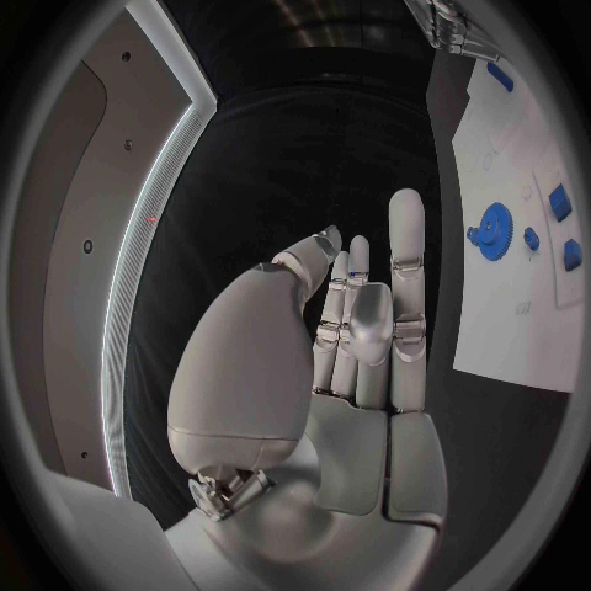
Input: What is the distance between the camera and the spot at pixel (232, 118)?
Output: 87.8 cm
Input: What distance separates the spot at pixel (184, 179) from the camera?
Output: 96.6 cm
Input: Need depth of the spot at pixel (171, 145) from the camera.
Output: 88.4 cm
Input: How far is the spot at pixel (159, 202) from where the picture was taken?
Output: 98.1 cm
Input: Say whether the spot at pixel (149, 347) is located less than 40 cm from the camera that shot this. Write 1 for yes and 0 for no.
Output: 0
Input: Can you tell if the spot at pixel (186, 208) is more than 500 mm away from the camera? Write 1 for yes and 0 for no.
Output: 1
